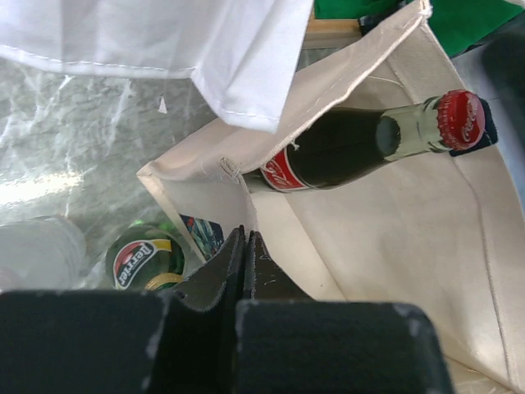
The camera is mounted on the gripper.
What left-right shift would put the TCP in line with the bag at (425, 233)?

0.156 m to the right

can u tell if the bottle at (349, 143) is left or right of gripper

right

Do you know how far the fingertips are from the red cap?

0.113 m

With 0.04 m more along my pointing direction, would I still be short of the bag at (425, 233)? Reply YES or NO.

YES

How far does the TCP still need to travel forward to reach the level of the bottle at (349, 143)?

0.075 m

